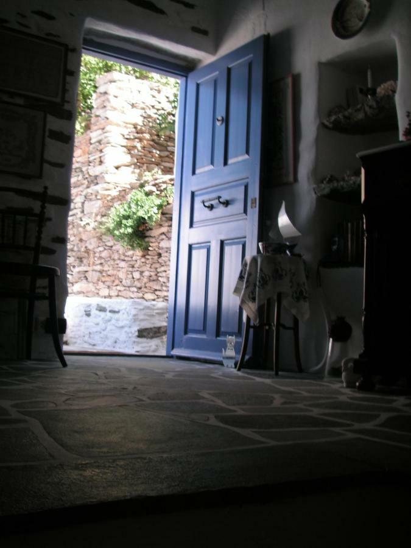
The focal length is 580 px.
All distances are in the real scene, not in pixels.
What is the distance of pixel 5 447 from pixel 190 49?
4.16 metres

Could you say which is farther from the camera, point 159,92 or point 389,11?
point 159,92

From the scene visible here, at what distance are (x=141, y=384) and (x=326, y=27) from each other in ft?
9.03

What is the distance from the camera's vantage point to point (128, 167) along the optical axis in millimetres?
8367

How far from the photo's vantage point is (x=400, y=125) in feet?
10.4

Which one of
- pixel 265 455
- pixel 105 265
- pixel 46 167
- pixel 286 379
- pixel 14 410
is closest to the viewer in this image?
pixel 265 455

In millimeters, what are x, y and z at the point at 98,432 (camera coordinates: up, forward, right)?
(-368, 1336, -249)

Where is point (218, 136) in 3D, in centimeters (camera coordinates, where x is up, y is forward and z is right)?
(104, 436, 10)

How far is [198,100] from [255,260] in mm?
1810

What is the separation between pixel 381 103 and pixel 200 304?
187cm

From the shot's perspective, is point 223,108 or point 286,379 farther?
point 223,108

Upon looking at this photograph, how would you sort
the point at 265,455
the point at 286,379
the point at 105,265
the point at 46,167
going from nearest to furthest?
the point at 265,455 → the point at 286,379 → the point at 46,167 → the point at 105,265

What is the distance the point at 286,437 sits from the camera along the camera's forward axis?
1.39 m

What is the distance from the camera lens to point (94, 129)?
866cm

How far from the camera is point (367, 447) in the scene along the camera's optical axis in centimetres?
129

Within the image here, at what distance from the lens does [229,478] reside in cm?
96

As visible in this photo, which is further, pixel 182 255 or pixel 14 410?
pixel 182 255

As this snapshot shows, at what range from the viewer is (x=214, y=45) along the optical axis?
15.6 ft

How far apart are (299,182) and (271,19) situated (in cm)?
134

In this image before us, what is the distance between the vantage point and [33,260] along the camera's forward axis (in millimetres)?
3561

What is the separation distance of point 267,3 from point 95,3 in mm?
1278

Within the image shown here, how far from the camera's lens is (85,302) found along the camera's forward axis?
7.14 m

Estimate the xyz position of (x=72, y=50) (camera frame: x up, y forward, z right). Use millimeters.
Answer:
(1585, 4086, -942)
